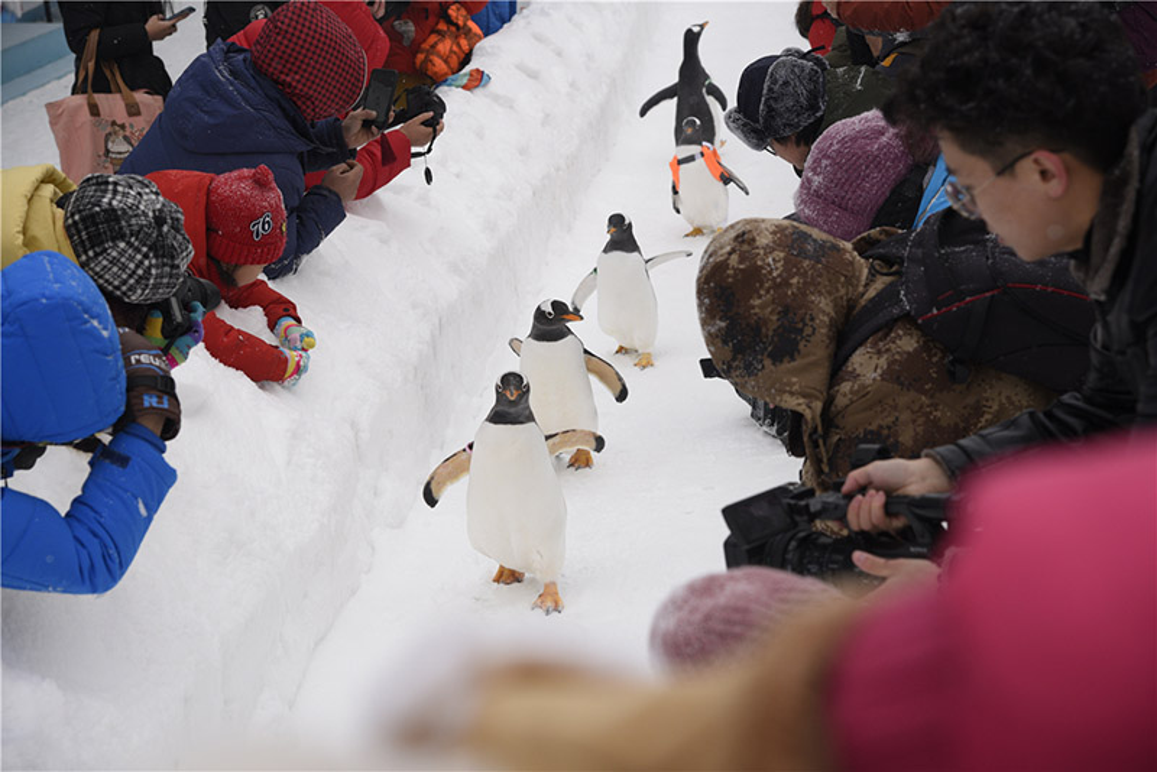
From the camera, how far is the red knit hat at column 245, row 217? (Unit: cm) 342.4 cm
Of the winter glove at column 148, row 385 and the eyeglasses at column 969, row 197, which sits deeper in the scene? the winter glove
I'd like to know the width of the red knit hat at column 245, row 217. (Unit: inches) 8.1 in
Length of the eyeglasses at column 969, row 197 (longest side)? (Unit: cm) 13.1 cm
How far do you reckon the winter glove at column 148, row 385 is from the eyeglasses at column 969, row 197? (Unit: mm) 1290 mm
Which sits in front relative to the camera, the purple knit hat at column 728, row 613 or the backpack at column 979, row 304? the purple knit hat
